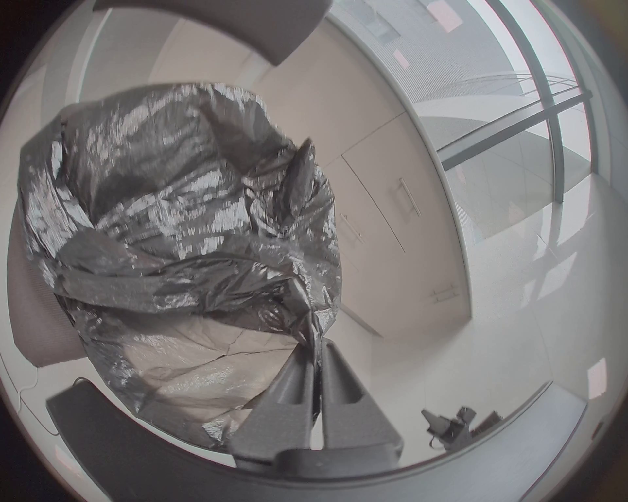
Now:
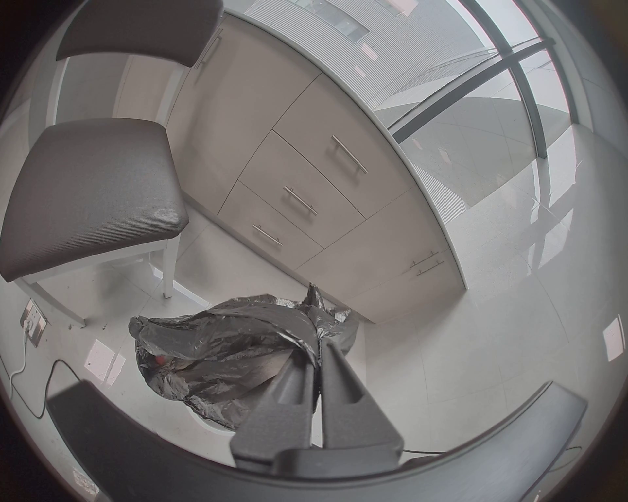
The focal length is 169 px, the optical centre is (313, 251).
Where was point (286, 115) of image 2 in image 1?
[359, 145]
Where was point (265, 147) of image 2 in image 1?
[328, 171]
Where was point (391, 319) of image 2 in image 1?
[399, 335]
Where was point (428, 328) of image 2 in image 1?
[433, 348]
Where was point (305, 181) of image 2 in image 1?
[361, 212]
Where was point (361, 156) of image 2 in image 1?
[418, 199]
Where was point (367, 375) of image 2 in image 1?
[370, 384]
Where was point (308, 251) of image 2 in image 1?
[343, 271]
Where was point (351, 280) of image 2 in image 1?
[374, 300]
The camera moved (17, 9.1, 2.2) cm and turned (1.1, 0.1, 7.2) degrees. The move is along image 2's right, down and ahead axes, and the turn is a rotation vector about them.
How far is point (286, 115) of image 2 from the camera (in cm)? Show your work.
Same point in image 1: (359, 145)
Lens distortion: too large to triangulate
Depth: about 40.8 cm
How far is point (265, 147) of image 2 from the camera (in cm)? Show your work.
Same point in image 1: (328, 171)
Lens distortion: too large to triangulate
Depth: about 47.9 cm
